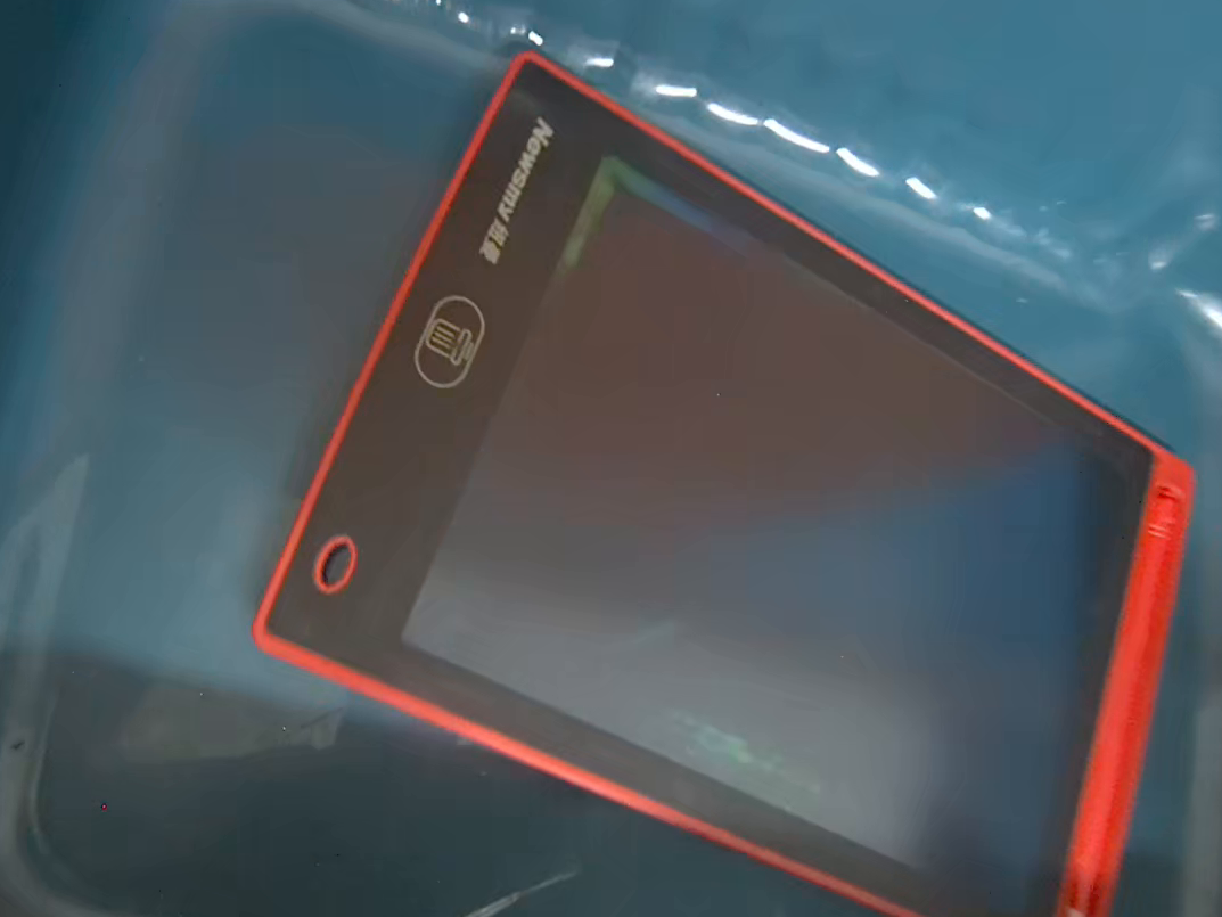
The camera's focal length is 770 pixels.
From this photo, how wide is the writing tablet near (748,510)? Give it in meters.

0.141

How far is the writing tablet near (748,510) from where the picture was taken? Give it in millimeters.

189

